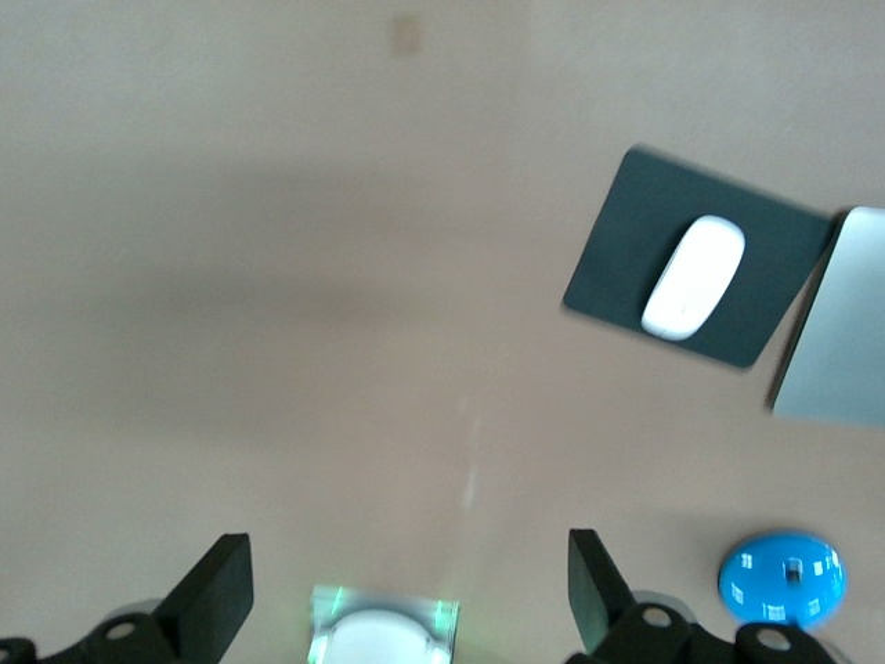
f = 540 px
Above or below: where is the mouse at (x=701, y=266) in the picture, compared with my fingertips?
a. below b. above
b
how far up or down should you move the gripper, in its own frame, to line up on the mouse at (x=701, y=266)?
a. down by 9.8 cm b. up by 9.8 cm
b
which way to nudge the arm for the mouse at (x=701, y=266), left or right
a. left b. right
b
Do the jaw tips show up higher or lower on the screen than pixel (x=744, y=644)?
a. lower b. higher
b
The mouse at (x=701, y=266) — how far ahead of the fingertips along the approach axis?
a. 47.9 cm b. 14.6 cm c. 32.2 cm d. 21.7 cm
c
